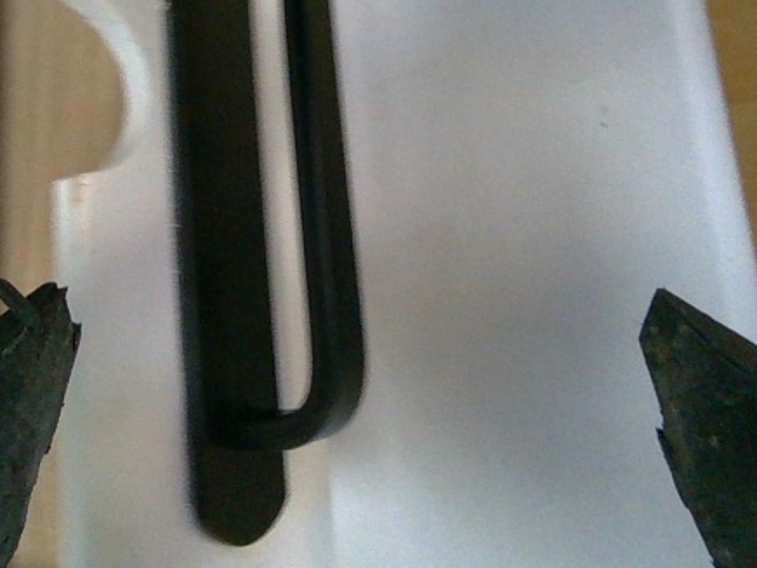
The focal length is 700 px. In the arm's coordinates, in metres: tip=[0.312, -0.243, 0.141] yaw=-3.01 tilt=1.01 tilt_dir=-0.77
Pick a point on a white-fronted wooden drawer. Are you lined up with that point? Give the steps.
White-fronted wooden drawer: at (488, 188)
Spot straight below the gripper: (699, 333)
Gap right in the image ≈ -0.077 m
Gap up in the image ≈ 0.062 m
Image right, in the arm's axes = (cos(yaw), sin(yaw)) = (cos(-3.01), sin(-3.01)) = (-0.991, -0.131)
Image up, in the arm's axes = (-sin(yaw), cos(yaw)) = (0.131, -0.991)
Move = gap right · image right + gap up · image up = -0.077 · (-0.991, -0.131) + 0.062 · (0.131, -0.991) = (0.084, -0.051) m
Target = tip + move = (0.312, -0.243) + (0.084, -0.051) = (0.396, -0.294) m
Length of the move = √(0.084² + (-0.051)²) = 0.098 m
Lined up (within 0.02 m)? 0.098 ≥ 0.02, so no
